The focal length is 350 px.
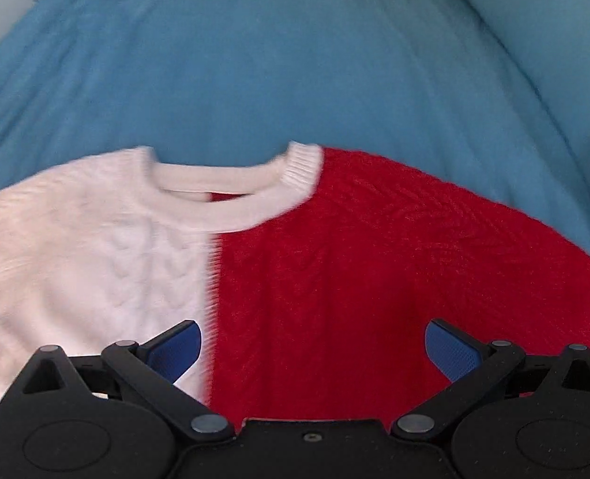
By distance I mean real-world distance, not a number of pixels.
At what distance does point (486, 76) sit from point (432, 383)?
435 millimetres

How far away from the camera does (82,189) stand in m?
0.32

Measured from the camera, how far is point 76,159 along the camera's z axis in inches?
14.02

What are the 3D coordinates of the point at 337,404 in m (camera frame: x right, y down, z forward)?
(0.029, 0.115, 0.226)

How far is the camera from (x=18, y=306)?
250mm

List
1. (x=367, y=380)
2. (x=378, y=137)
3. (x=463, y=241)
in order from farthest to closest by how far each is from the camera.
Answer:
1. (x=378, y=137)
2. (x=463, y=241)
3. (x=367, y=380)

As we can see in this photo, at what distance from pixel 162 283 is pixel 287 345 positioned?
4.28 inches

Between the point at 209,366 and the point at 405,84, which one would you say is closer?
the point at 209,366

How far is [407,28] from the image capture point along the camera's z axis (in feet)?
1.57

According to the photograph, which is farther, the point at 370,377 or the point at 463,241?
the point at 463,241

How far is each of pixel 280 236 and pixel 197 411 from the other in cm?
22.2

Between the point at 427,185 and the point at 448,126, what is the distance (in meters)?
0.13

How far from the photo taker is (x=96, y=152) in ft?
1.18

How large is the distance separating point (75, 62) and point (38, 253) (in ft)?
1.24

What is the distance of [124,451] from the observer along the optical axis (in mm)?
49

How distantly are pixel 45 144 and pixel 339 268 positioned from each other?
409mm

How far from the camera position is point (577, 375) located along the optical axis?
0.07 m

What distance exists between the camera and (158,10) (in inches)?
20.40

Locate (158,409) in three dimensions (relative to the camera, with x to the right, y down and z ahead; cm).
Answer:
(-2.9, 3.6, 6.5)

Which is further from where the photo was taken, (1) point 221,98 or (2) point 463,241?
(1) point 221,98

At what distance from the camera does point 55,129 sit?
0.38m

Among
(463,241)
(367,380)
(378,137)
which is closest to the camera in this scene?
(367,380)

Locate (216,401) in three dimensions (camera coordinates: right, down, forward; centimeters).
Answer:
(-5.6, 11.3, 22.5)
